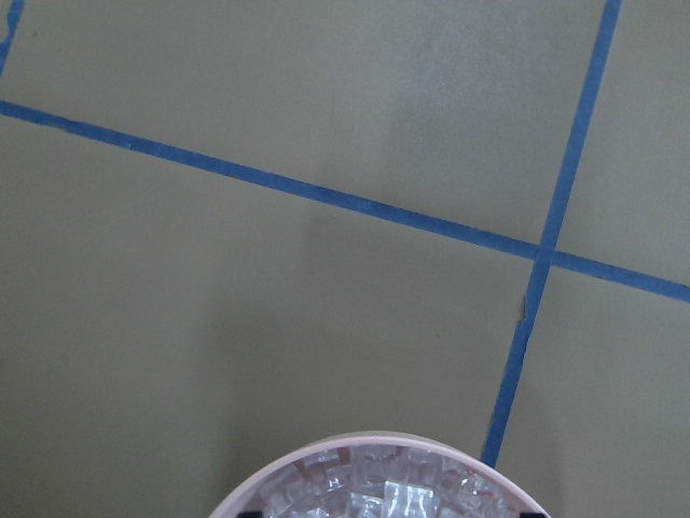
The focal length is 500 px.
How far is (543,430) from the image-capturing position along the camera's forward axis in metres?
0.315

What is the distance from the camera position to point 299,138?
0.338 metres

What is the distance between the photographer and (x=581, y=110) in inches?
12.79

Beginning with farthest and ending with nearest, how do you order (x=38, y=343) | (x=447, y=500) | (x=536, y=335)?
(x=38, y=343) > (x=536, y=335) > (x=447, y=500)

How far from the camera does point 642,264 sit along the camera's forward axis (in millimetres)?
316

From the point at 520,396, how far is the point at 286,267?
0.565ft

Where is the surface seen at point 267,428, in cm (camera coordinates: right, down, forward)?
(-5.1, 11.2, 32.7)

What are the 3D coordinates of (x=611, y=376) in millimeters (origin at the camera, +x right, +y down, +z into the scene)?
(167, 75, 314)

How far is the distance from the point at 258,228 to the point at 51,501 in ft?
0.758

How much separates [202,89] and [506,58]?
8.14 inches

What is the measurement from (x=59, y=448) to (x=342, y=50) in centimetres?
33.1

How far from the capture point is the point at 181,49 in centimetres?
34.8

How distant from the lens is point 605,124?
1.061ft

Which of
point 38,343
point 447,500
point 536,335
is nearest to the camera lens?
point 447,500

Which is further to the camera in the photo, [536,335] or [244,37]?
[244,37]

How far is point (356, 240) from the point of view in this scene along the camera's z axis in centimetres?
33.0

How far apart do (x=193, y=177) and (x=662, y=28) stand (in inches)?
12.84

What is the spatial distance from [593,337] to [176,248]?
279 mm

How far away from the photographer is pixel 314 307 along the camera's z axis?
1.082 feet

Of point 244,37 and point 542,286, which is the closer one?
point 542,286

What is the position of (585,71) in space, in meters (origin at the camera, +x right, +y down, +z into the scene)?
(0.157, -0.122, 0.326)

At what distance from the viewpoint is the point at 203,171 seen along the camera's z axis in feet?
1.118

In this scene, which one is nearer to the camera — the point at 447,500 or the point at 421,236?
the point at 447,500
